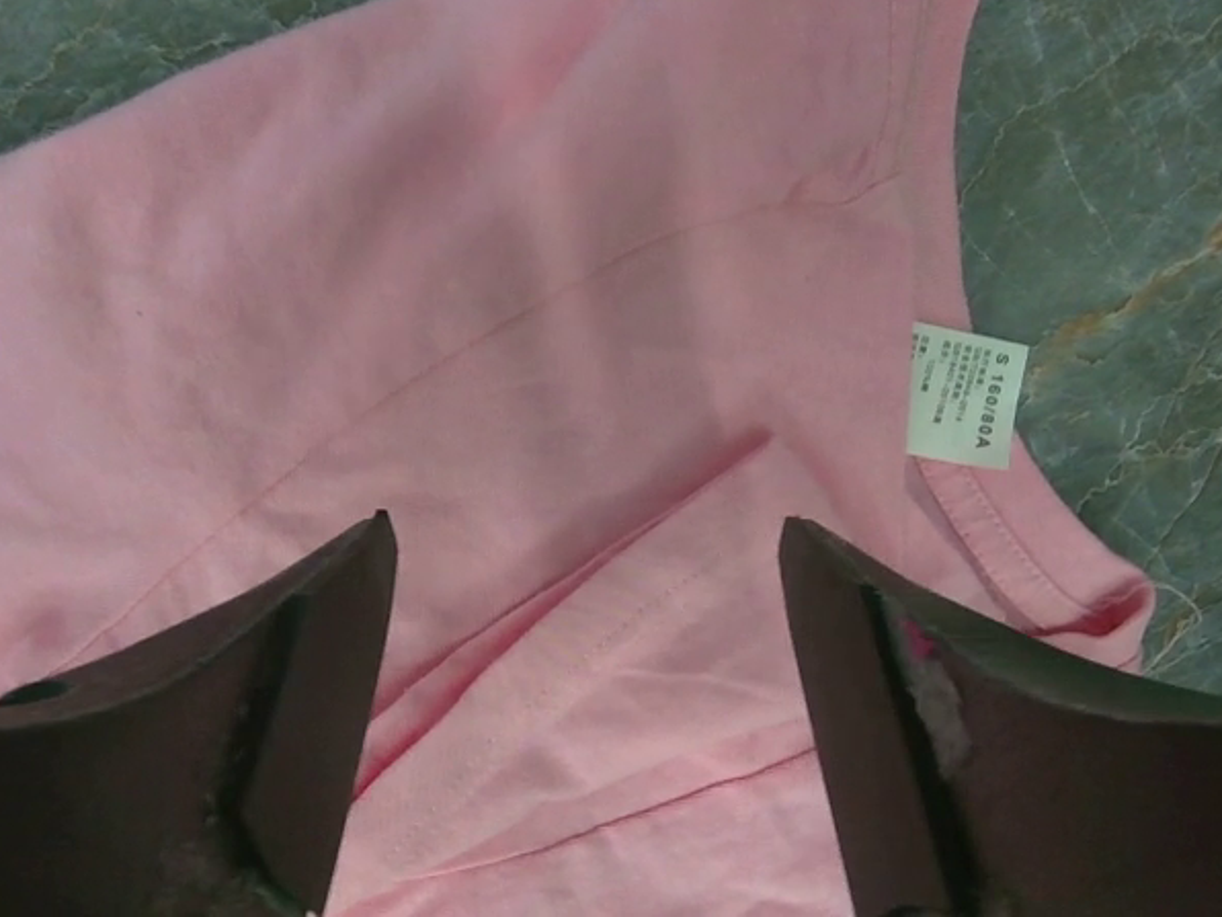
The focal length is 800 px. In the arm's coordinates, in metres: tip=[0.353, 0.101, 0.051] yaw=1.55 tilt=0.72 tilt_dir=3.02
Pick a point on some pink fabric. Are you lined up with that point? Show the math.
Pink fabric: pixel (548, 255)
Where the gripper would land if lowered vertically: (575, 502)
Offset right in the picture ≈ -0.006 m
Offset up in the picture ≈ 0.052 m
Picture right, in the arm's axes = (cos(yaw), sin(yaw)) = (cos(1.55), sin(1.55)) = (0.021, 1.000)
Picture up, in the arm's axes = (-sin(yaw), cos(yaw)) = (-1.000, 0.021)
Move = offset right × picture right + offset up × picture up = -0.006 × (0.021, 1.000) + 0.052 × (-1.000, 0.021) = (-0.052, -0.005) m
Target = tip + move = (0.353, 0.101) + (-0.052, -0.005) = (0.301, 0.096) m
Distance to move = √((-0.052)² + (-0.005)²) = 0.052 m
Lined up (within 0.02 m)? 0.052 ≥ 0.02, so no
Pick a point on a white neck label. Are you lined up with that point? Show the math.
White neck label: pixel (966, 374)
Where the gripper would land if lowered vertically: (575, 502)
Offset right in the picture ≈ 0.091 m
Offset up in the picture ≈ 0.027 m
Picture right, in the arm's axes = (cos(yaw), sin(yaw)) = (cos(1.55), sin(1.55)) = (0.021, 1.000)
Picture up, in the arm's axes = (-sin(yaw), cos(yaw)) = (-1.000, 0.021)
Move = offset right × picture right + offset up × picture up = 0.091 × (0.021, 1.000) + 0.027 × (-1.000, 0.021) = (-0.025, 0.092) m
Target = tip + move = (0.353, 0.101) + (-0.025, 0.092) = (0.328, 0.193) m
Distance to move = √((-0.025)² + 0.092²) = 0.095 m
Lined up (within 0.02 m)? 0.095 ≥ 0.02, so no
